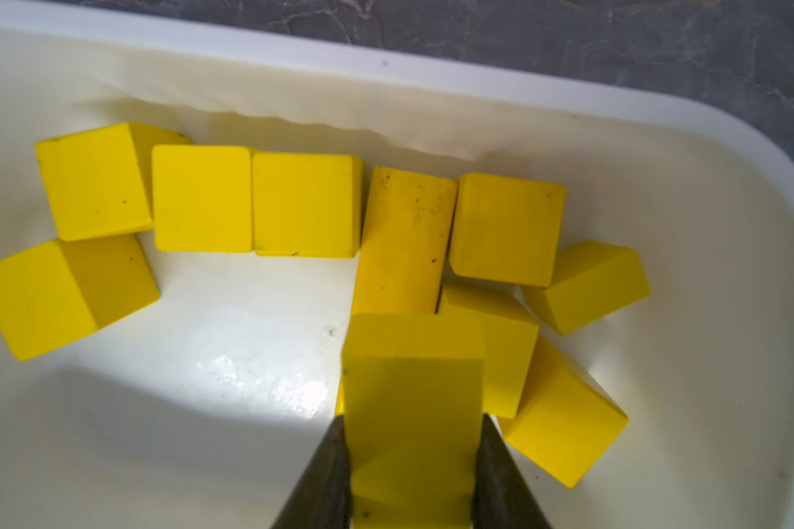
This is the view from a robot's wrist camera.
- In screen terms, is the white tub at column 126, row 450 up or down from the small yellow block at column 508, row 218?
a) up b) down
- b) down
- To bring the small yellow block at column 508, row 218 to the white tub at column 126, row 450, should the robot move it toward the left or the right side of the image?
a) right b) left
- b) left
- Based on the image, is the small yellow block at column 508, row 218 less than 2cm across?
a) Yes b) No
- b) No
